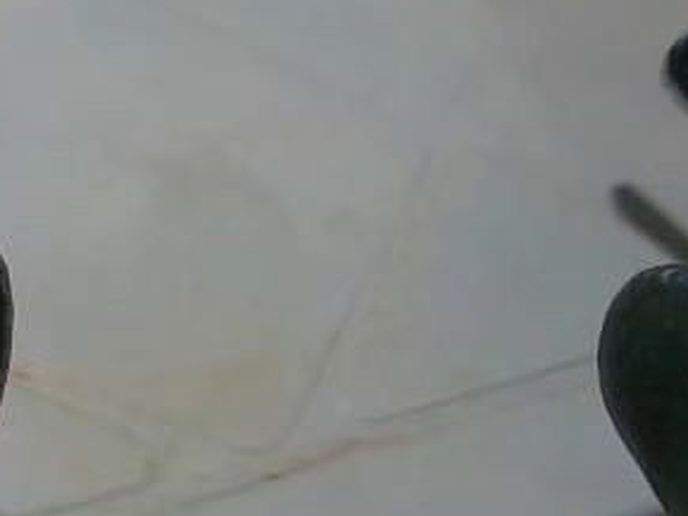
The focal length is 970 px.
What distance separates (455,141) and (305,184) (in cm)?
4.6

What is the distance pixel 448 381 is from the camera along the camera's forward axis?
7.07 inches

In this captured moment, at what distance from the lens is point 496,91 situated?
0.25 m

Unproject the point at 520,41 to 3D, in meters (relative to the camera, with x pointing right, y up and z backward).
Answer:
(0.048, 0.059, -0.267)

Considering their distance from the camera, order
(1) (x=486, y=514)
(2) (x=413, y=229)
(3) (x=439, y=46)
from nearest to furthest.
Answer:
(1) (x=486, y=514) < (2) (x=413, y=229) < (3) (x=439, y=46)

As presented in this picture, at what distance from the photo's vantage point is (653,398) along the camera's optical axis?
3.86 inches

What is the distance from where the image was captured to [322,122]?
21.2cm

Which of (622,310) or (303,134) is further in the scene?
(303,134)

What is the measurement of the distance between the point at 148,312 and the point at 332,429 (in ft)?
0.12

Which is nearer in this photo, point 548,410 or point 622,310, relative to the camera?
point 622,310

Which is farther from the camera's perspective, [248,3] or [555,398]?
[248,3]

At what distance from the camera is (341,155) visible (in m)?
0.21

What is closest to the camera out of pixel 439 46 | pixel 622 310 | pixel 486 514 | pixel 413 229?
pixel 622 310

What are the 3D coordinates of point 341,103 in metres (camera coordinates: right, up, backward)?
(-0.001, 0.035, -0.219)

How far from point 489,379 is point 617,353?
0.08 meters

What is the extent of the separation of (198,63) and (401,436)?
0.10 m

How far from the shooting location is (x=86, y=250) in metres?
0.16

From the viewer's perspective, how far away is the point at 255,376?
0.533ft

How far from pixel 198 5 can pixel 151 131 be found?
48mm

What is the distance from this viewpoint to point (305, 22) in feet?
0.77

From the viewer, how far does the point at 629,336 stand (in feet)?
0.34

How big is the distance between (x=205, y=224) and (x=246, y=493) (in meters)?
0.05

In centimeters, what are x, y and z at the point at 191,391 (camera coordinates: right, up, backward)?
(-2.5, -2.2, -15.5)
